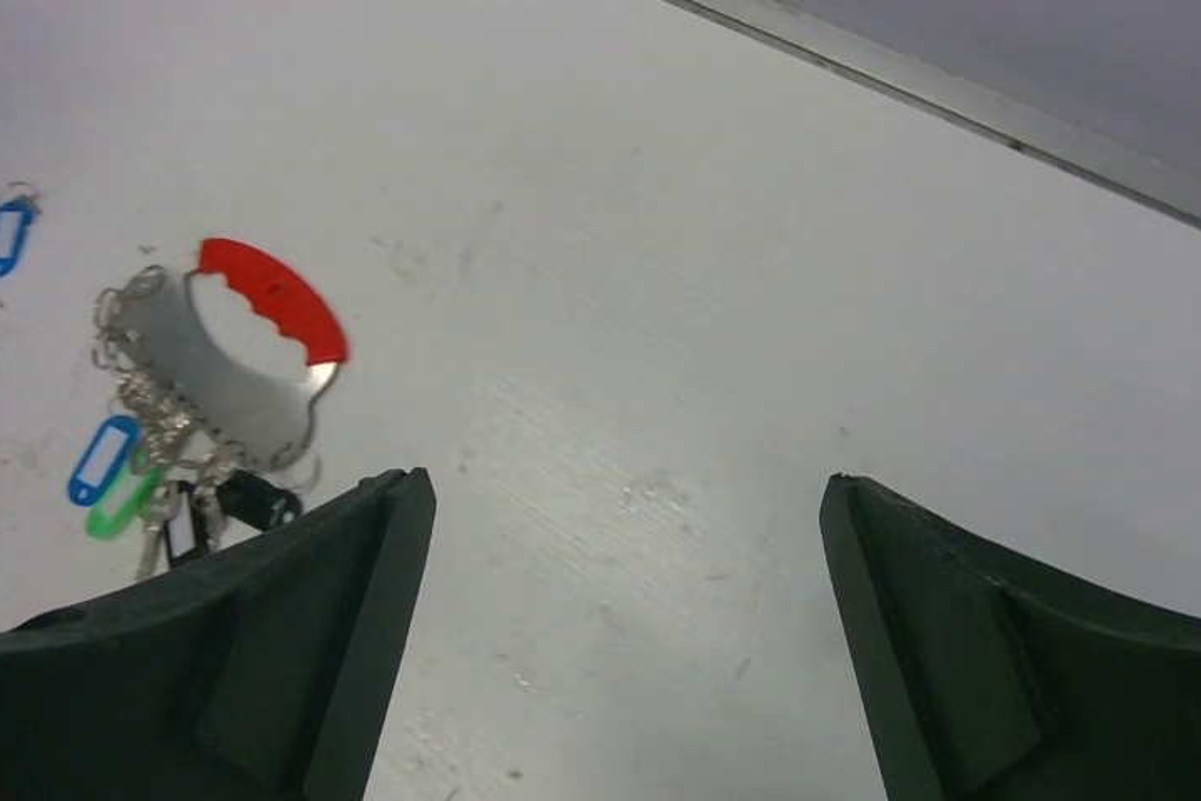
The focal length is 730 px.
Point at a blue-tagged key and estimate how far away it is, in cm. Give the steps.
Location: (105, 454)
Edge pixels: (77, 503), (129, 415)
Size in pixels = sqrt((129 - 77)**2 + (503 - 415)**2) = 102 px
Real size ~ 4.9 cm
Distance from the camera = focal length * real size / size in pixels = 730 * 4.9 / 102 = 35.1 cm
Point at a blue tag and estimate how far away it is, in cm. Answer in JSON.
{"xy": [12, 216], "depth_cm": 42.8}
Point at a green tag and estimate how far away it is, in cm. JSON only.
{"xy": [115, 509], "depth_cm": 35.6}
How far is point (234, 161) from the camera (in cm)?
41.7
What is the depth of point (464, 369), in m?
0.35
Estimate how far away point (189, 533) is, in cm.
34.7
